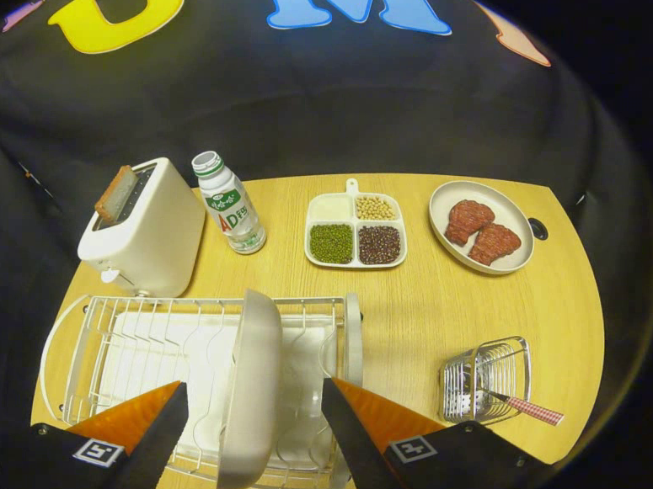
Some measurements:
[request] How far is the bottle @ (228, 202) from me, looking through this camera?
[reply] About 13.3 in.
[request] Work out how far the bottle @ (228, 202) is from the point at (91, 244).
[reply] About 7.8 in.
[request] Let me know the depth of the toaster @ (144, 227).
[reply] About 11.4 in.
